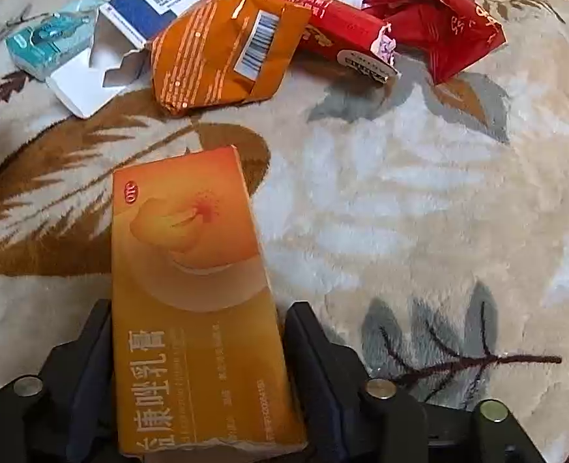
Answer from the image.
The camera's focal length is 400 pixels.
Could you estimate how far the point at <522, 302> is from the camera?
approx. 13.8 cm
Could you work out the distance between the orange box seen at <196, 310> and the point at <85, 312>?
approx. 5.5 cm
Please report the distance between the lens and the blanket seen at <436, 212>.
approx. 16.1 cm
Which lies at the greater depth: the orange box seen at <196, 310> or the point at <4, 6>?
the point at <4, 6>
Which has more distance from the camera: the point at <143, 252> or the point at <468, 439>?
the point at <143, 252>
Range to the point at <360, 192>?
approx. 16.6 cm
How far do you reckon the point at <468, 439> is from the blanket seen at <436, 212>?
approx. 10.4 cm
